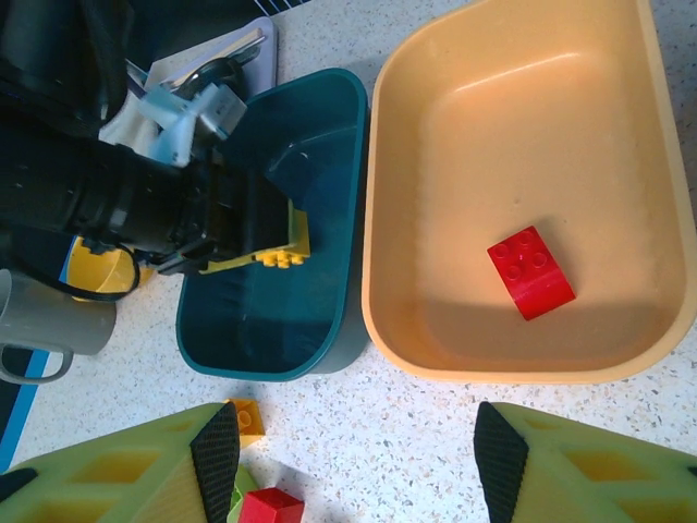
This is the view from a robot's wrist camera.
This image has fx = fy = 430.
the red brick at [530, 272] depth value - 25.2 centimetres
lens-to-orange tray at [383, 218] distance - 28.3 centimetres
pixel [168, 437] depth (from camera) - 7.3 centimetres
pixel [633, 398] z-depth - 22.7 centimetres
